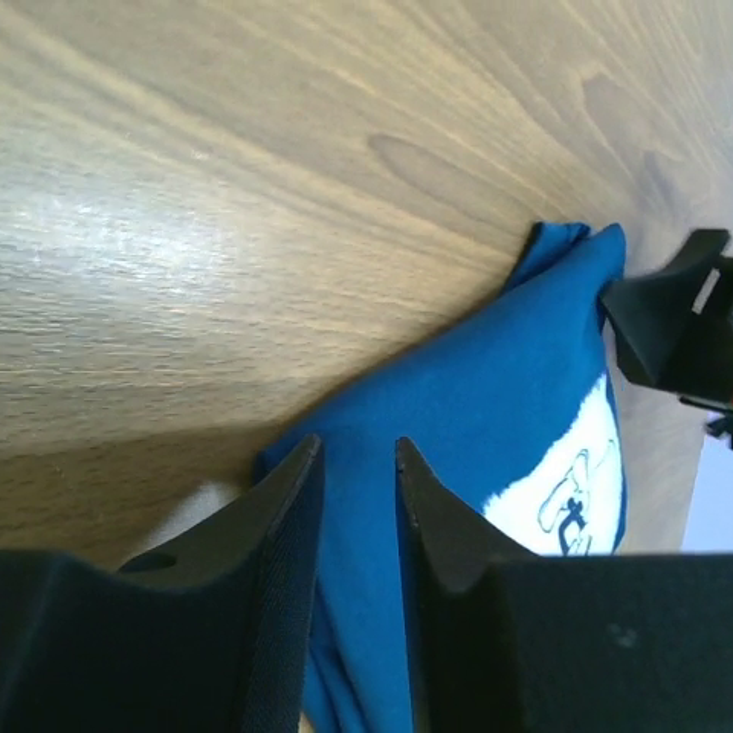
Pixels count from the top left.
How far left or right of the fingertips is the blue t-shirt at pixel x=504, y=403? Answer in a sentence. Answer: To be in line with the blue t-shirt at pixel x=504, y=403, the fingertips should slide 5.1 cm to the right.
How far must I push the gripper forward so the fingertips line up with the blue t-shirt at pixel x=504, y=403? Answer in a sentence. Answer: Ignoring sideways offset, the blue t-shirt at pixel x=504, y=403 is ahead of the fingertips along the gripper's pointing direction by 4.9 cm.
